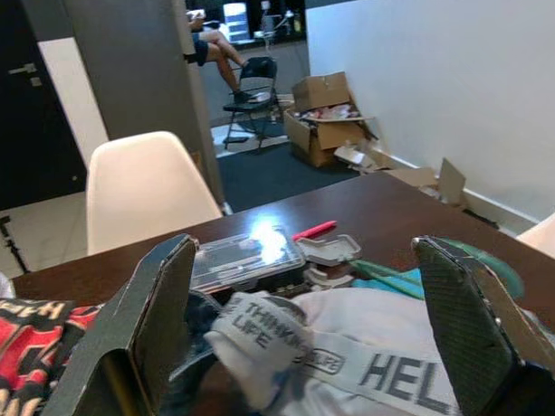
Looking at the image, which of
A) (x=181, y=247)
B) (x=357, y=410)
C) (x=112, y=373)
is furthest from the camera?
(x=357, y=410)

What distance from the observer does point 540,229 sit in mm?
829

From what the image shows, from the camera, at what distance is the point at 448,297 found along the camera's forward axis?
9.0 cm

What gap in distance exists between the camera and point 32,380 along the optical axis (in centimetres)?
25.4

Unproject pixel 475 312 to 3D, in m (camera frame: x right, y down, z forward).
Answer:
(0.042, 0.022, 0.078)

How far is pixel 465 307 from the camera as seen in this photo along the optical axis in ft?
0.270

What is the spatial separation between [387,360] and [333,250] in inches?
9.95

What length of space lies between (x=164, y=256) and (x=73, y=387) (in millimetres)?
34

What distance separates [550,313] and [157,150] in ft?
3.047

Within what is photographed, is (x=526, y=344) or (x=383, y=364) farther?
(x=383, y=364)

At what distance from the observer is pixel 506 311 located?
2.92 inches

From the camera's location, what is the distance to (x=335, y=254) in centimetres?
45.9

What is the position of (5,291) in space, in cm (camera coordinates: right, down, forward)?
(-35.8, 11.0, 48.4)

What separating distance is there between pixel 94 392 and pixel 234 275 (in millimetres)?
356

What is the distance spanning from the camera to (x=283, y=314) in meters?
0.234

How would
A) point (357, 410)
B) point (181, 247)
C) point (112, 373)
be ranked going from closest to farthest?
1. point (112, 373)
2. point (181, 247)
3. point (357, 410)

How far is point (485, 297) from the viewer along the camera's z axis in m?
0.077

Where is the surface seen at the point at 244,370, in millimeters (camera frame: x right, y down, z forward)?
(-20, 97, 221)

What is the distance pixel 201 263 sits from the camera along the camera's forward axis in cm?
44.3

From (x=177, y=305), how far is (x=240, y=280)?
0.322m

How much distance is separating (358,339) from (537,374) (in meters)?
0.181

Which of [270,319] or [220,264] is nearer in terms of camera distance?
[270,319]

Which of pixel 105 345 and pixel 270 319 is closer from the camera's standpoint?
pixel 105 345
